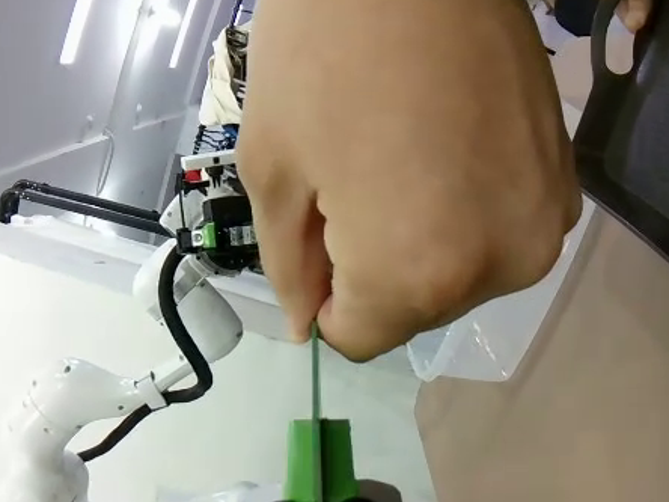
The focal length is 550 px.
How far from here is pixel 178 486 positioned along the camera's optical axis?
194.6 cm

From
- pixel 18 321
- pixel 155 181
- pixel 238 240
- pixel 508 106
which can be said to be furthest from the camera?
pixel 155 181

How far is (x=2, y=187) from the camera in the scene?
250.0 centimetres

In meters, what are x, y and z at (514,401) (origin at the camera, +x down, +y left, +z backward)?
(0.156, -0.192, -0.540)

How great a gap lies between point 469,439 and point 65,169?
3.428 m

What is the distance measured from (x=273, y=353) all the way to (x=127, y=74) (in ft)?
10.168

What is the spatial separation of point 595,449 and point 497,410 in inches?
7.35

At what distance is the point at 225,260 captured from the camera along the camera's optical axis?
2.080 feet

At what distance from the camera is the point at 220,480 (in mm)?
1931

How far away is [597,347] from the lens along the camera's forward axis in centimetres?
43.3

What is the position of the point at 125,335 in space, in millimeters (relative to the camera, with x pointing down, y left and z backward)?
(284, 722, -1772)

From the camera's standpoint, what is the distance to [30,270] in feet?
5.592

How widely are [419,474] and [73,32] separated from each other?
2937mm

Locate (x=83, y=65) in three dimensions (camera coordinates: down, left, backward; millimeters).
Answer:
(-1209, 1568, -3075)

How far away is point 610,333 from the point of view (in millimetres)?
419

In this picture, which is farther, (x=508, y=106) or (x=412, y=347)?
(x=412, y=347)

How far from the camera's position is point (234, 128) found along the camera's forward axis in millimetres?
1787

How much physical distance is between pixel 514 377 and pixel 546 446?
0.377 ft

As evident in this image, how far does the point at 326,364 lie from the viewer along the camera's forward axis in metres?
1.825

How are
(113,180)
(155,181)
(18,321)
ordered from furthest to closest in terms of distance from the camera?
1. (155,181)
2. (113,180)
3. (18,321)

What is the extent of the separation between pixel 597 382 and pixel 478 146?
36.7 centimetres

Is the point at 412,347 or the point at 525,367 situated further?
the point at 412,347

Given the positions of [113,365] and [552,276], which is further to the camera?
[113,365]
